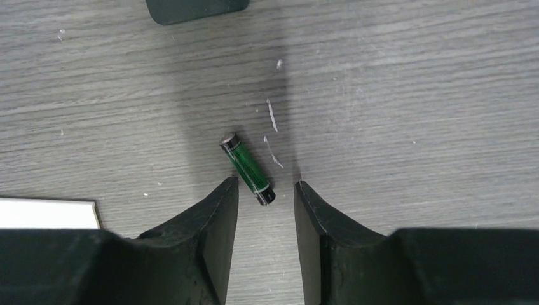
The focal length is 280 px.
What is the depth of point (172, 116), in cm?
13.5
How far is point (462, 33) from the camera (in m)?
0.119
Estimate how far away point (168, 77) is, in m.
0.126
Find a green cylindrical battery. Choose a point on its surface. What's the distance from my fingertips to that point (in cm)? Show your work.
Where the fingertips would meet: pixel (265, 184), depth ≈ 14.9 cm
Green cylindrical battery: pixel (232, 146), depth ≈ 13.6 cm
Ahead = object depth - fingertip depth = 13.6 - 14.9 = -1.3 cm
Right of the fingertips ≈ -1.6 cm
Down from the fingertips ≈ -2.0 cm
Distance = sqrt(ahead^2 + right^2 + down^2) = sqrt((-1.3)^2 + (-1.6)^2 + (-2.0)^2) = 2.9 cm
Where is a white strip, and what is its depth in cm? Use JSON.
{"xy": [268, 101], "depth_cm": 13.2}
